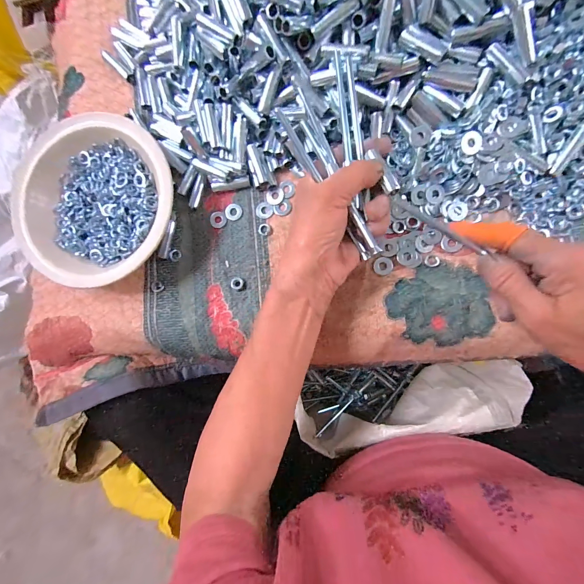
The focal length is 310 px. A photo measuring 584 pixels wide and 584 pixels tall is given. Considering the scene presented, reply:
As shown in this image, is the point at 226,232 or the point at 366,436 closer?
the point at 226,232

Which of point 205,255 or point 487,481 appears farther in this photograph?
point 205,255

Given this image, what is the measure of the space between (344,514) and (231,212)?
0.302 metres

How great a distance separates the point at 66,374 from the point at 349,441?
0.353 m

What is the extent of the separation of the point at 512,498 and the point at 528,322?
13.2cm

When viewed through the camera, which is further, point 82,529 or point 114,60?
point 82,529

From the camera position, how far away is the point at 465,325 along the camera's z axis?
29.6 centimetres

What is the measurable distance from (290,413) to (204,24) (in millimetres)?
376

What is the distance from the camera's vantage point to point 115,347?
33.0 centimetres

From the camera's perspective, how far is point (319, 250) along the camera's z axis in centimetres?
23.8

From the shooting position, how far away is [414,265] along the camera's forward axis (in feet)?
1.006

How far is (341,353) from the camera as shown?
1.078 ft

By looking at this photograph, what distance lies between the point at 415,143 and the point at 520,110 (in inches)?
3.39

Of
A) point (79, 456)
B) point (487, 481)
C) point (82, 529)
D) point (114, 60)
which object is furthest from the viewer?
point (82, 529)

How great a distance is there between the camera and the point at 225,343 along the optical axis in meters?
0.322

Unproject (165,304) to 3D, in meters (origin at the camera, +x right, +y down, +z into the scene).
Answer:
(-0.137, 0.014, 0.324)

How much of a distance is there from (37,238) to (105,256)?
7.3cm

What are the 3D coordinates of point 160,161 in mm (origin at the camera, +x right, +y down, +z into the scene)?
(-128, -125, 297)

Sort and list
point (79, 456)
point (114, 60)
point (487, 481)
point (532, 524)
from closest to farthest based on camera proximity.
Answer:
1. point (532, 524)
2. point (487, 481)
3. point (114, 60)
4. point (79, 456)

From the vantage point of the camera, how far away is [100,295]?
326mm

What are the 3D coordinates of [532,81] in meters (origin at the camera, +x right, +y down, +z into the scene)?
(0.208, -0.181, 0.281)

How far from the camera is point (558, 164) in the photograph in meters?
0.282

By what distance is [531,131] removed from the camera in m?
0.284
